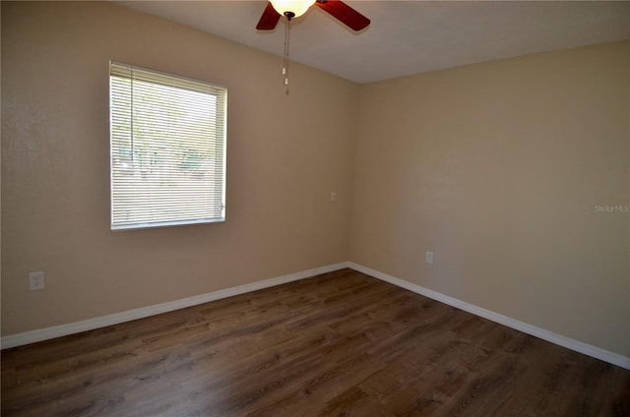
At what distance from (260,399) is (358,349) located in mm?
884

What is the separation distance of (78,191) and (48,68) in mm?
870

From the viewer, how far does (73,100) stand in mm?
2295

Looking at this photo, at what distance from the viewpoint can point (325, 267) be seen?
4184 mm

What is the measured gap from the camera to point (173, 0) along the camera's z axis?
229 cm

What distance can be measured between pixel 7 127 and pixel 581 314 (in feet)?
14.8

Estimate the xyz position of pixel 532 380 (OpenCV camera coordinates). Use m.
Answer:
(1.52, 1.20, 2.20)

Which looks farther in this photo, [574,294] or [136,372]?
[574,294]

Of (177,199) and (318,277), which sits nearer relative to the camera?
(177,199)

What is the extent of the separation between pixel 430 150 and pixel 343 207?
53.0 inches

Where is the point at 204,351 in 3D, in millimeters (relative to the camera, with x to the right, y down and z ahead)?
(-818, 1058, 2320)

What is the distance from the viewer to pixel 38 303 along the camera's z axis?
2301 millimetres

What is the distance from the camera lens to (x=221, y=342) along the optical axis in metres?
2.44

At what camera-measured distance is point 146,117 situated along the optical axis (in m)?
2.58

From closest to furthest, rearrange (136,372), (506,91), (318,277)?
(136,372) → (506,91) → (318,277)

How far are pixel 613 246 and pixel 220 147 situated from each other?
11.2 ft

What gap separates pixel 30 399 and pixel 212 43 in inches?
114

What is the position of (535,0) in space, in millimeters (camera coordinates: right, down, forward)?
(1387, -1306, 1971)

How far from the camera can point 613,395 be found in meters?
2.08

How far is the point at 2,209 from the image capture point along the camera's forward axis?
2.12 metres

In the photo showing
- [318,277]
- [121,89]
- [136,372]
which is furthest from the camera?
[318,277]

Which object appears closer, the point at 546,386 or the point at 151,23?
the point at 546,386

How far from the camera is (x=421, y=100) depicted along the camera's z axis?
3561 millimetres
